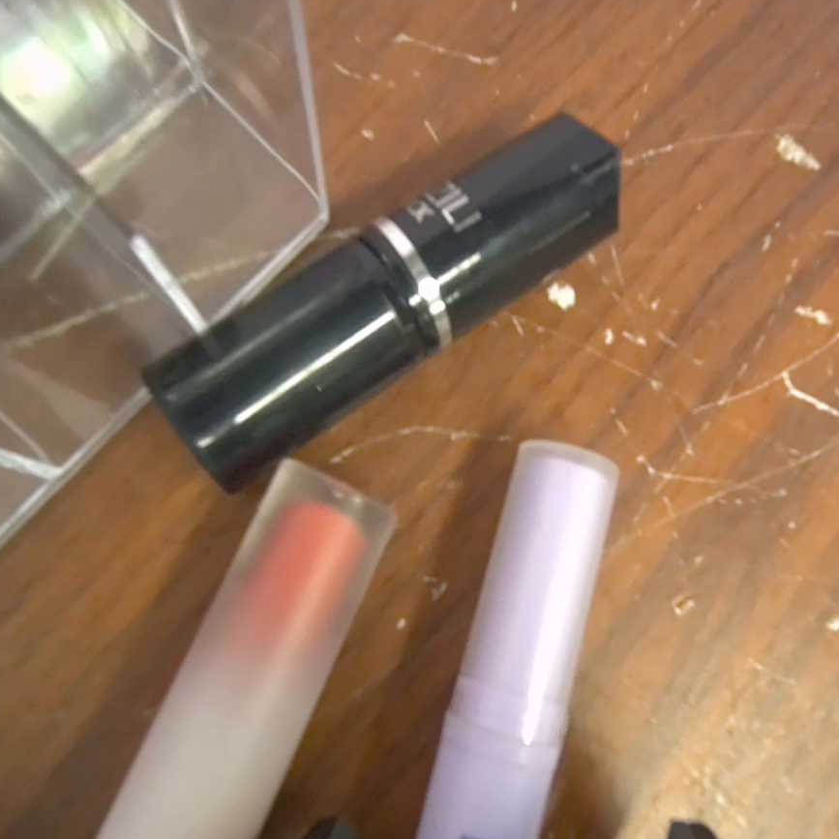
**Question:** How far away from the viewer does the black lipstick sit?
**Answer:** 93 millimetres

